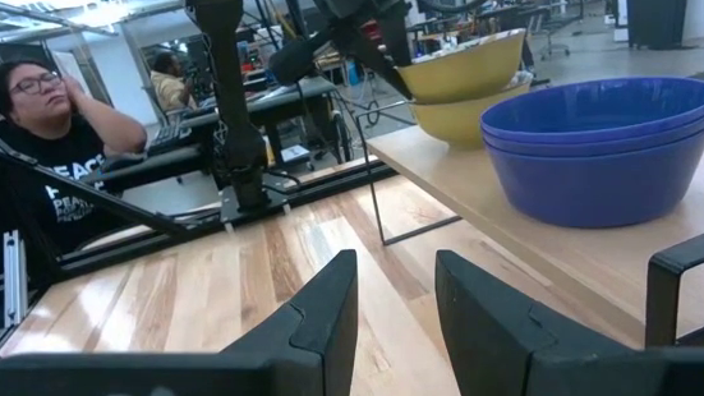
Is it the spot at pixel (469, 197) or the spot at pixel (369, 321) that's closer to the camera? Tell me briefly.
The spot at pixel (469, 197) is nearer.
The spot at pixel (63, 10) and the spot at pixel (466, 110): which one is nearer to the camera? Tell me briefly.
The spot at pixel (466, 110).
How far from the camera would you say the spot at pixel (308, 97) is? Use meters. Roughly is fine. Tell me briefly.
Roughly 1.3 meters from the viewpoint.
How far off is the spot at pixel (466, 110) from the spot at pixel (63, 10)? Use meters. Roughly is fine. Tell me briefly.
Somewhere around 4.8 meters.
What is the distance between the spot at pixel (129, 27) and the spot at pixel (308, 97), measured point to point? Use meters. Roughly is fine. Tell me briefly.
Around 3.6 meters, point to point.
